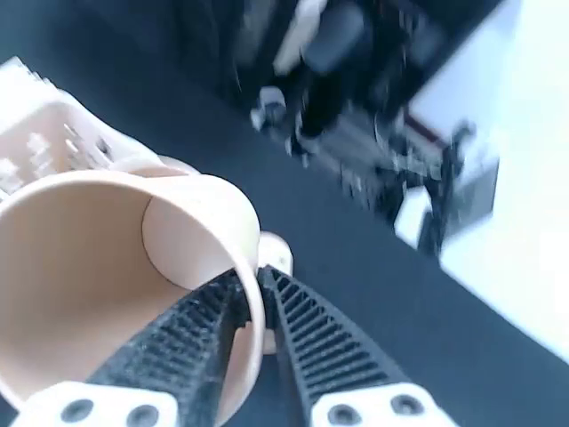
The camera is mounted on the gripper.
What's the depth of the surface at 548,78 in this frame? 44.9 inches
I want the one farther from the camera, the surface at 66,109 or the surface at 564,161. the surface at 564,161
Could you estimate how far the surface at 291,155 is from the camera? 20.3 inches
How far back from the lens is the surface at 495,221? 40.6 inches
